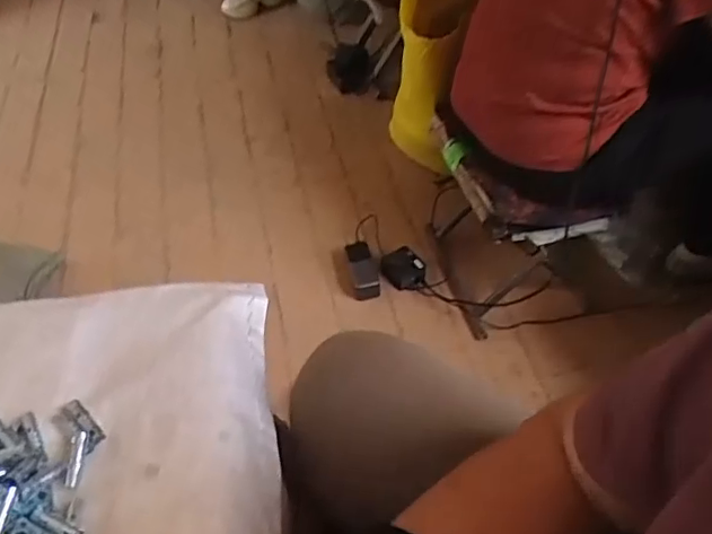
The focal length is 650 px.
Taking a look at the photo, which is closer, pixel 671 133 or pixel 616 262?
pixel 671 133

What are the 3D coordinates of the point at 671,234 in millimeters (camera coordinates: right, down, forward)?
(625, -65, 1273)

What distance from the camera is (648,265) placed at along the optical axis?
1.308 metres

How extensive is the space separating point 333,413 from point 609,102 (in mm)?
705

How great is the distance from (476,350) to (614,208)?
378 millimetres

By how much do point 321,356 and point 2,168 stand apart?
52.09 inches

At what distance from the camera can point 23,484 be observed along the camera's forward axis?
472 mm

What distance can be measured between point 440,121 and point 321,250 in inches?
15.43

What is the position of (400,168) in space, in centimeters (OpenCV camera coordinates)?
(11.4, -25.3, 166.9)

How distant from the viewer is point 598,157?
1041mm

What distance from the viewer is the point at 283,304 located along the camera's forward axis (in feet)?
4.711

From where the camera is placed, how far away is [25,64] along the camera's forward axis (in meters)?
1.634

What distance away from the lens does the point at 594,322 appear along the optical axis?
51.62 inches

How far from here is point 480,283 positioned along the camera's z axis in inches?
54.53

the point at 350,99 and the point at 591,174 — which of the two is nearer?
the point at 591,174

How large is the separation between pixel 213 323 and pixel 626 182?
30.64 inches

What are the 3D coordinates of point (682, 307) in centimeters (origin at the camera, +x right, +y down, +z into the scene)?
(65.2, 8.1, 128.5)

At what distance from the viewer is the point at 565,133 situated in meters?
1.019

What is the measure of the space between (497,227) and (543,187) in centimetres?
10.1

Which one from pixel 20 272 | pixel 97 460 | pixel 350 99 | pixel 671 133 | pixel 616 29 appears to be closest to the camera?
pixel 97 460

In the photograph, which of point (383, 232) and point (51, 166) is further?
point (51, 166)

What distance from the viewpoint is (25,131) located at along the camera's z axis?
1624 millimetres

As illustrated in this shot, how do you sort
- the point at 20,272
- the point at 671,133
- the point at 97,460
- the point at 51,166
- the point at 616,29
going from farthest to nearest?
the point at 51,166
the point at 20,272
the point at 671,133
the point at 616,29
the point at 97,460
